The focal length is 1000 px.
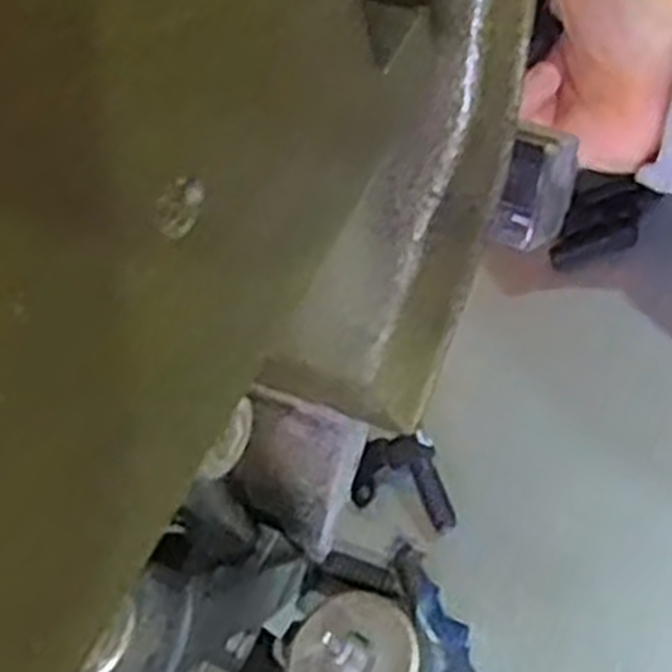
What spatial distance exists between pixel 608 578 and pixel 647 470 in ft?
0.128

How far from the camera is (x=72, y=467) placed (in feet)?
0.323

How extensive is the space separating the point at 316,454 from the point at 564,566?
5.78 inches

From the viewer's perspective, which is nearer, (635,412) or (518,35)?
(518,35)

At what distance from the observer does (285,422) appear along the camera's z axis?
0.733 ft

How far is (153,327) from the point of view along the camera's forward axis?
0.102 metres

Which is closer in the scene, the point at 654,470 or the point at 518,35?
the point at 518,35

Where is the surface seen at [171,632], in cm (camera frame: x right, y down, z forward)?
(-2.0, 3.8, 14.4)

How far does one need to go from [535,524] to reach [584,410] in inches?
1.75

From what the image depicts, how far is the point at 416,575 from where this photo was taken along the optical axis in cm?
34.0

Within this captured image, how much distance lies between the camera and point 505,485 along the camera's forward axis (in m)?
0.349

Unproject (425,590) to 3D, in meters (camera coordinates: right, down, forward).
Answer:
(0.030, 0.080, 0.338)

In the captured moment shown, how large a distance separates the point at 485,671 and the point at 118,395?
253mm

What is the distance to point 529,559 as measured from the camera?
1.107 feet

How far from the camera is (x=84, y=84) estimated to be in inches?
3.24

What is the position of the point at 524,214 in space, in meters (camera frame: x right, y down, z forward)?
(0.033, -0.021, 0.174)

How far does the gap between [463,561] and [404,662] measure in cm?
3.8

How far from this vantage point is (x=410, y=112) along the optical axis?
16.1cm

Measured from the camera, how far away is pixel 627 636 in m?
0.323
